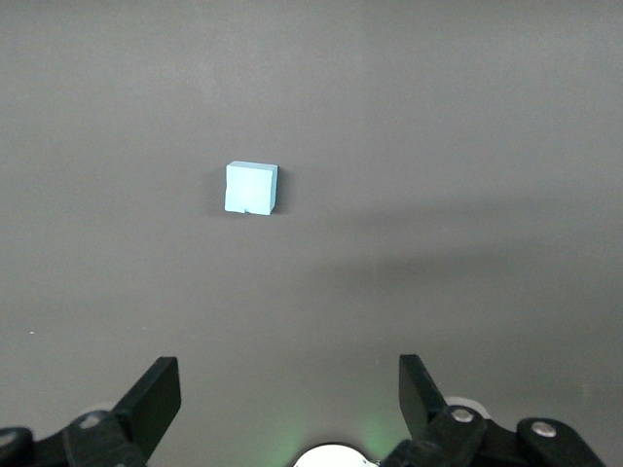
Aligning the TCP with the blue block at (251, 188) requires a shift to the left.
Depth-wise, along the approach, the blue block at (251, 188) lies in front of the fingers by 0.341 m.
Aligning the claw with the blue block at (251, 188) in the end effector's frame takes 0.073 m to the left and 0.098 m up.
